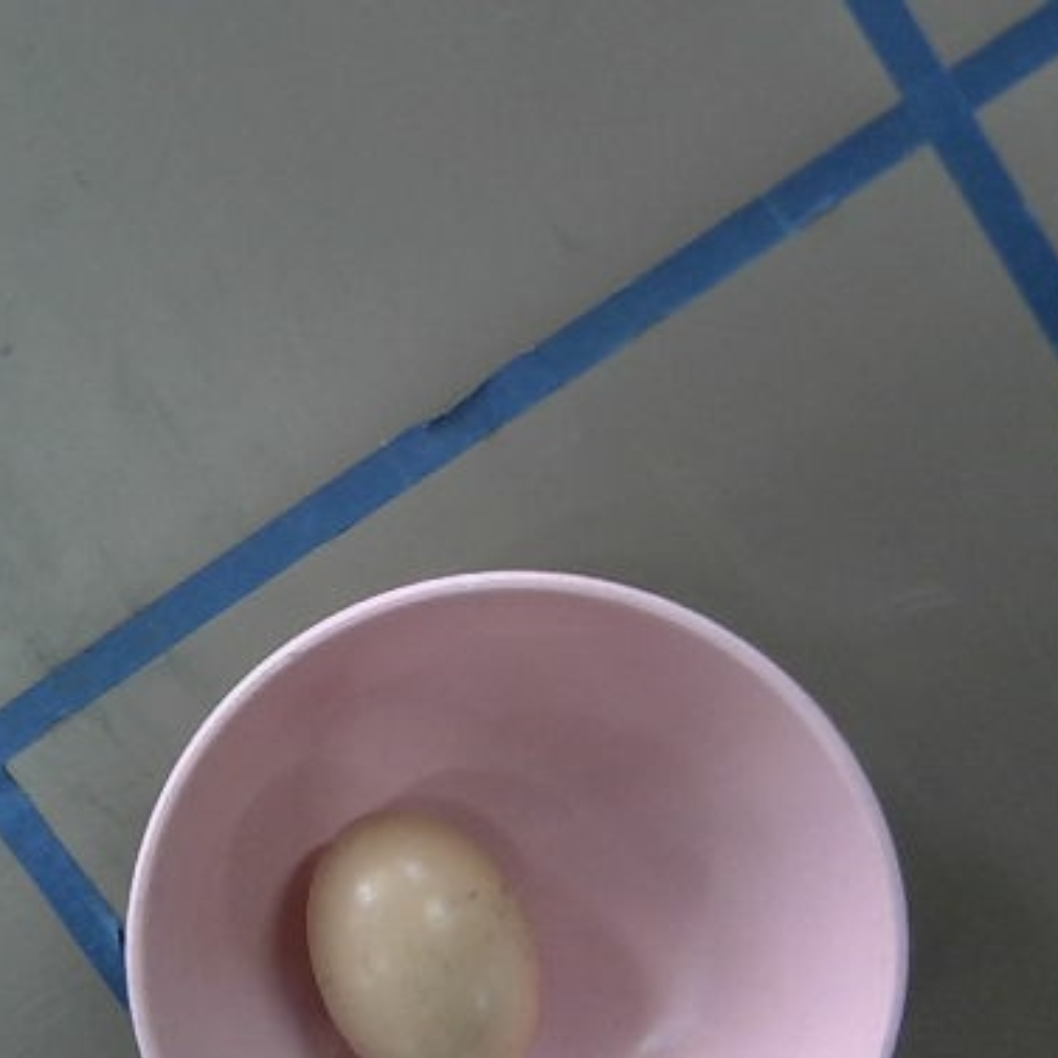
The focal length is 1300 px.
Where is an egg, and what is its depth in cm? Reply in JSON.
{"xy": [426, 955], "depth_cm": 24.6}
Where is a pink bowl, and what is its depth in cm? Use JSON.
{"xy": [800, 848], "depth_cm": 23.7}
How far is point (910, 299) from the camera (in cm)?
26.3
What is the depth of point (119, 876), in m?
0.284
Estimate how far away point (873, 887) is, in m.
0.224
